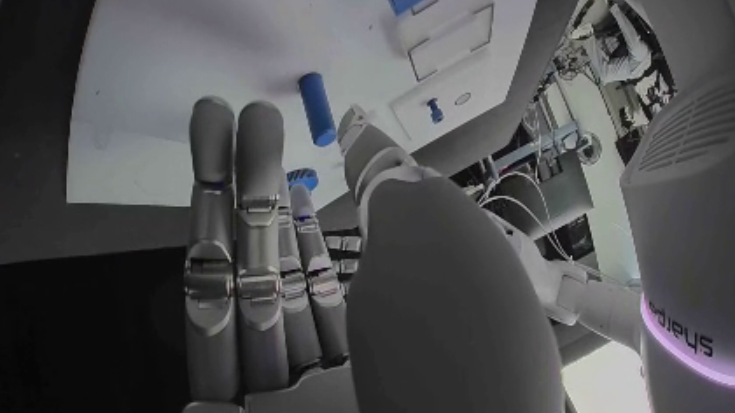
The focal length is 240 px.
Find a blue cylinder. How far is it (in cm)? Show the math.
Location: (310, 86)
Opposite edges: (308, 74), (326, 145)
Span in pixels = √((326 − 308)² + (145 − 74)²) = 73 px
True span ≈ 4.1 cm
Depth = focal length × true span ÷ span in pixels = 240 × 4.1 ÷ 73 = 13.5 cm
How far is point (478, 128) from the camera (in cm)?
40.0
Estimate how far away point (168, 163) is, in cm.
15.1
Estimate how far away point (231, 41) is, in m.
0.10
